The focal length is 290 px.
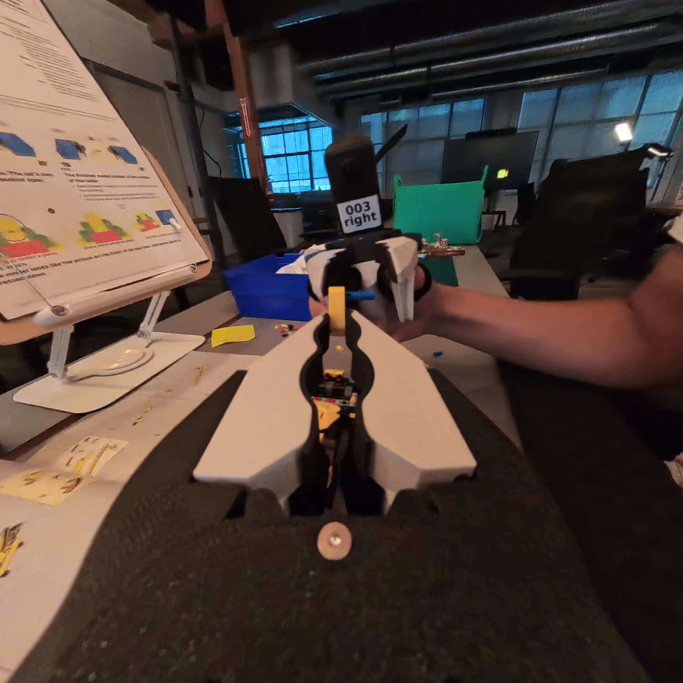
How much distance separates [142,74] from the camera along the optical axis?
12.017 feet

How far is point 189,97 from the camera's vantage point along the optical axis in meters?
0.646

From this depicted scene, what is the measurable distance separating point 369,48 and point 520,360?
6018 mm

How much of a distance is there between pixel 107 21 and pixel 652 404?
18.214 feet

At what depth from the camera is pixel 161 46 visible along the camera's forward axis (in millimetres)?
3849

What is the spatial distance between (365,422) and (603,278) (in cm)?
427.8

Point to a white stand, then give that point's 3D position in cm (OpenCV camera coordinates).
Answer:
(107, 373), at (-35.6, 4.8, 43.5)

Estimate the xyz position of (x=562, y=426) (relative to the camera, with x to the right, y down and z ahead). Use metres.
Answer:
(0.211, 0.081, 0.274)

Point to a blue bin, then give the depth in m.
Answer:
(266,288), 0.583 m

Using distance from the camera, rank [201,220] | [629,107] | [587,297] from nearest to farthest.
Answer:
1. [201,220]
2. [587,297]
3. [629,107]

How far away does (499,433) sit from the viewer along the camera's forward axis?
74 mm

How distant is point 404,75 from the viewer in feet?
16.047

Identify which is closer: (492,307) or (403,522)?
(403,522)

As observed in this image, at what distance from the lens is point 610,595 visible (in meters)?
0.160

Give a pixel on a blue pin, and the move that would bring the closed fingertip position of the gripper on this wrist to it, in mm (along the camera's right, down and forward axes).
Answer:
(360, 295), offset (10, -10, -1)

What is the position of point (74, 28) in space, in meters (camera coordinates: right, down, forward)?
(-2.768, -3.243, 2.971)

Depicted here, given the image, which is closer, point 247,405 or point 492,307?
point 247,405

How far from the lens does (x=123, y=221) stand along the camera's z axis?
1.323 feet

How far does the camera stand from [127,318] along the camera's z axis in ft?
7.998

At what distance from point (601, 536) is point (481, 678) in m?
0.229
